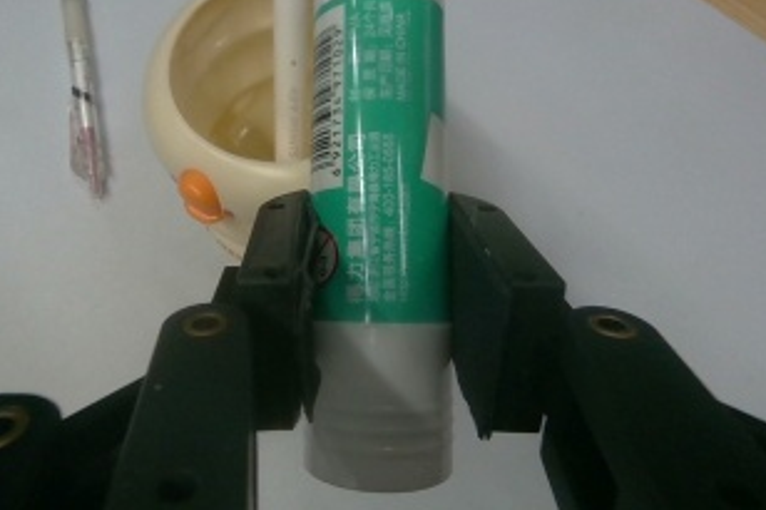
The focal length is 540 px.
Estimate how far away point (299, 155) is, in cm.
16.5
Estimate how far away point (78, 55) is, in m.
0.298
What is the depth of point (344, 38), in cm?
9.7
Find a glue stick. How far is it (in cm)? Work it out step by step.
Pixel: (379, 429)
Endpoints: (314, 204), (443, 204)
Size in the image = 443 - 314 = 129 px
Actual size ≈ 2.3 cm
Depth = focal length × actual size / size in the image = 540 × 2.3 / 129 = 9.6 cm
